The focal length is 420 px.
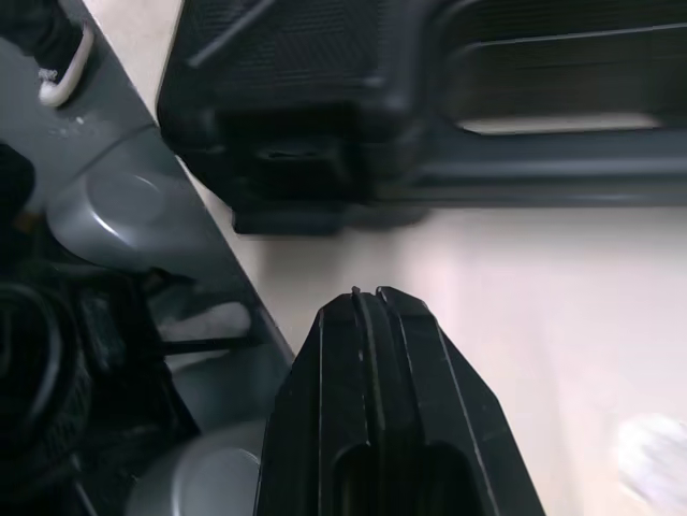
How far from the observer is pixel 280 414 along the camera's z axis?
62mm

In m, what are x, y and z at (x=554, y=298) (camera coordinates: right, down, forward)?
(0.057, 0.010, 0.113)

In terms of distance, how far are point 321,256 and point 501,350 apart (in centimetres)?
5.8

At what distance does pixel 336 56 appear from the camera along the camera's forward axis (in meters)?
0.086

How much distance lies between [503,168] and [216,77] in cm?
6.9

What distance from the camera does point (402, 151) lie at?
9.1 cm

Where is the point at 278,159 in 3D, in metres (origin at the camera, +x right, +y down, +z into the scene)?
(-0.016, -0.024, 0.101)

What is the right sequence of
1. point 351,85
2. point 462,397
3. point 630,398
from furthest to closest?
1. point 630,398
2. point 351,85
3. point 462,397

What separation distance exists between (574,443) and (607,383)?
0.057 feet

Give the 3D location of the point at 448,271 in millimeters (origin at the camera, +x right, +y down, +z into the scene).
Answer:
(29, 3, 120)

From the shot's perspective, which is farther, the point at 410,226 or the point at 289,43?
the point at 410,226

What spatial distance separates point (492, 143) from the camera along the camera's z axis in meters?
0.097

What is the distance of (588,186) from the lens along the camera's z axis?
9.4 centimetres

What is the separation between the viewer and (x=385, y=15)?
86 mm

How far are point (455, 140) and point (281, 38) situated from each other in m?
0.046

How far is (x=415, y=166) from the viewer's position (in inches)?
3.88

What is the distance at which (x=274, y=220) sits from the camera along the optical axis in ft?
0.404

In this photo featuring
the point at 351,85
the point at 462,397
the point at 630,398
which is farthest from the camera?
the point at 630,398

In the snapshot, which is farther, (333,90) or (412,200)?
(412,200)

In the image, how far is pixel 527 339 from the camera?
0.369 ft

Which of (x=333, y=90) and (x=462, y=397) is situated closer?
(x=462, y=397)

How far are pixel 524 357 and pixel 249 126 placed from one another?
0.296 feet

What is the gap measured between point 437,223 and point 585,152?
1.68 inches
